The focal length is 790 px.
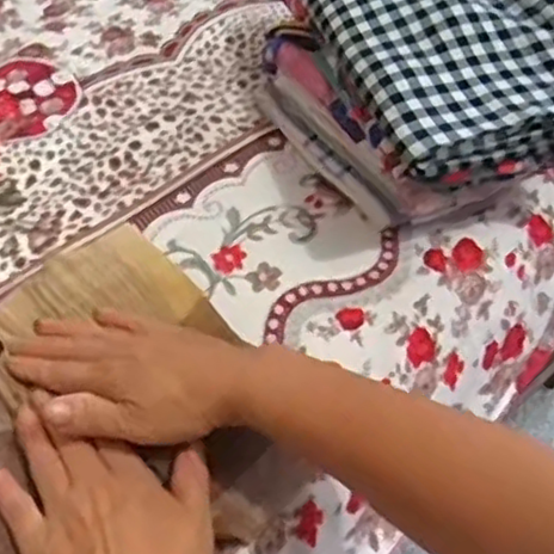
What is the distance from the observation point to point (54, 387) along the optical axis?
47.6 cm

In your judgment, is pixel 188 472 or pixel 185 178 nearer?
pixel 188 472

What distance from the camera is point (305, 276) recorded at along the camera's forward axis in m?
0.547

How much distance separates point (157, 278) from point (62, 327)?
66 mm

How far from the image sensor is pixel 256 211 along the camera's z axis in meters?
0.583

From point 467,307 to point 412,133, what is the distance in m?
0.139

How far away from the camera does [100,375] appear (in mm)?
458

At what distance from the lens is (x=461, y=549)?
0.372 m

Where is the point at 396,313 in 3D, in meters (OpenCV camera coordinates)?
(0.080, 0.024, 0.529)

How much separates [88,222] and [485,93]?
0.296 metres

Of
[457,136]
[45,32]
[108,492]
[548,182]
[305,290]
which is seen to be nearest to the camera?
[108,492]

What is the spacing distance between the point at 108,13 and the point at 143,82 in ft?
0.379

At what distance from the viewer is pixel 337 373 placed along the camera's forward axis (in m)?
0.432

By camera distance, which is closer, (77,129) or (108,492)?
(108,492)

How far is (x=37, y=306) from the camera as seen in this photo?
518 mm

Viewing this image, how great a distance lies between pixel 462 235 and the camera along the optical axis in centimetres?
56.9

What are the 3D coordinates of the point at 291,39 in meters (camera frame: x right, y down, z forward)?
(0.012, -0.189, 0.618)

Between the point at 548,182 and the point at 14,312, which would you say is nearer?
the point at 14,312

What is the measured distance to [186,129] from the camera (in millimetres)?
646

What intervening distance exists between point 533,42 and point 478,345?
216mm

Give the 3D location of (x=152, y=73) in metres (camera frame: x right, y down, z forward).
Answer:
(-0.111, -0.181, 0.695)

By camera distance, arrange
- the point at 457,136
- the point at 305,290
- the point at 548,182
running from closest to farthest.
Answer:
the point at 457,136 → the point at 305,290 → the point at 548,182

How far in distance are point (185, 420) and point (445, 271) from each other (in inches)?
8.61
